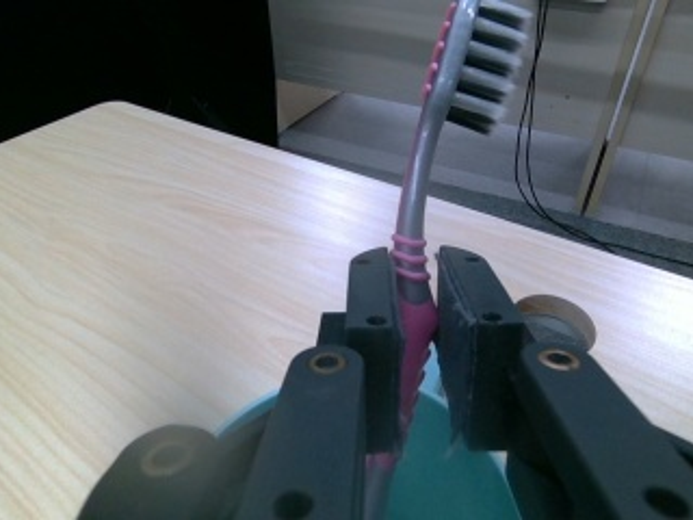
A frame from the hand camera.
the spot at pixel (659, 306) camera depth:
281 mm.
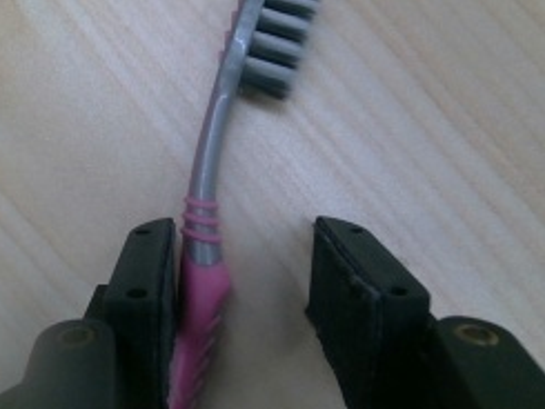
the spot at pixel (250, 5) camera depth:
110 mm.
